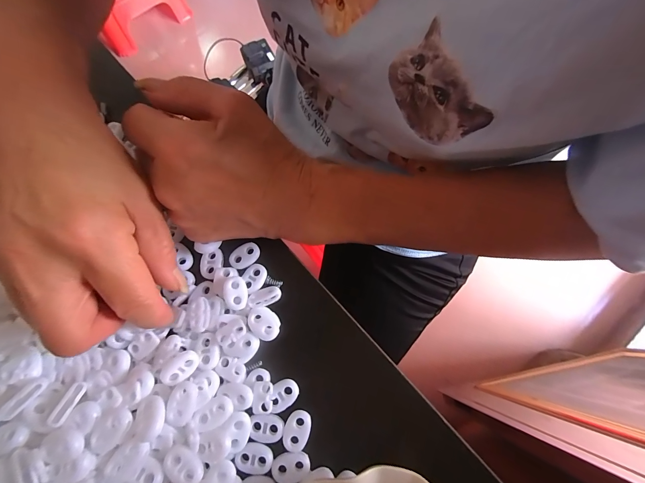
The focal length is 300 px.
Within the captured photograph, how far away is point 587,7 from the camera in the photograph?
106 millimetres

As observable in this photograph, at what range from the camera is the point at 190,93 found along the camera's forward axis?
17.1 centimetres

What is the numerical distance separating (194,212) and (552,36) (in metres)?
0.18

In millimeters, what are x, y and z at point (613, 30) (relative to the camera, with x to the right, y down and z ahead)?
(106, -77, 110)

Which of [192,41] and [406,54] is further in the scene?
[192,41]

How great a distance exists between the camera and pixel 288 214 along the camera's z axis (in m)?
0.19

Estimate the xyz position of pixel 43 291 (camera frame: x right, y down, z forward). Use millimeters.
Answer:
(-124, 22, 135)

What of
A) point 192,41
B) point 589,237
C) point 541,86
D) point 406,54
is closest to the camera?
point 541,86

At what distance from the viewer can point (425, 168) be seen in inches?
10.06

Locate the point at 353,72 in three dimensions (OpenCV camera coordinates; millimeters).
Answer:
(20, -108, 193)

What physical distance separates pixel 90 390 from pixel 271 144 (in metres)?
0.17

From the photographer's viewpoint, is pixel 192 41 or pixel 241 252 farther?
pixel 192 41

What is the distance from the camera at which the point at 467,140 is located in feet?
0.53

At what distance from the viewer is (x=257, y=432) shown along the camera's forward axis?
7.26 inches

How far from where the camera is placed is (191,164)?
157 mm

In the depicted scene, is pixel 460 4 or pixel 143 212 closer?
pixel 460 4

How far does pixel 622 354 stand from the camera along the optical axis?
740mm

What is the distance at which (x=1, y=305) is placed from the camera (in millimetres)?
190

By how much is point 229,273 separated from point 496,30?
0.642 feet

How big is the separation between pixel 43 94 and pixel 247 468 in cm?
22.5

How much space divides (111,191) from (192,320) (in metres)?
0.09

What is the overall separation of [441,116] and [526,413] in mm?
597

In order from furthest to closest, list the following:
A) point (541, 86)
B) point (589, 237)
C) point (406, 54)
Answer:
point (589, 237) → point (406, 54) → point (541, 86)
